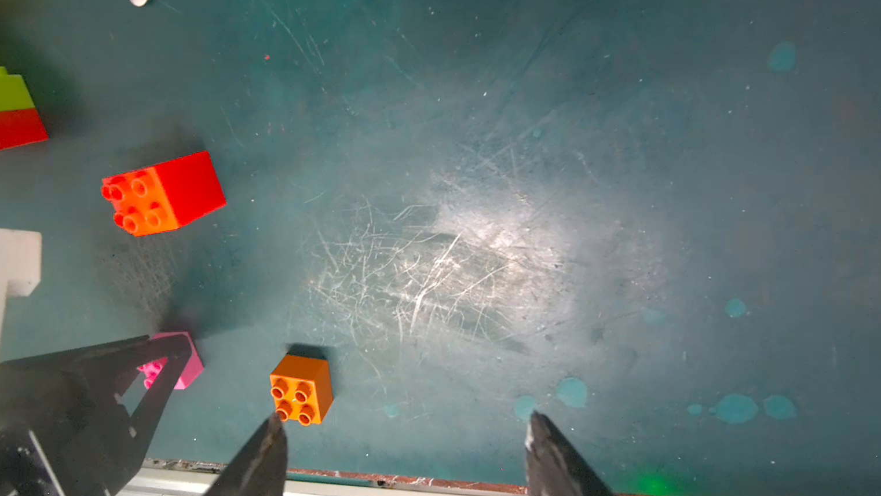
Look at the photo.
A person stands in front of the camera, facing it. Which of their hands, right or left, is farther from the red brick seen at (x=164, y=191)?
Left.
If the red brick seen at (x=164, y=191) tows the orange brick seen at (x=302, y=389) behind it, which way is the pair heading in the image, right or left?
Left.
Sliding the camera sideways to centre the orange brick seen at (x=302, y=389), which way should it move, right or left?
Left.
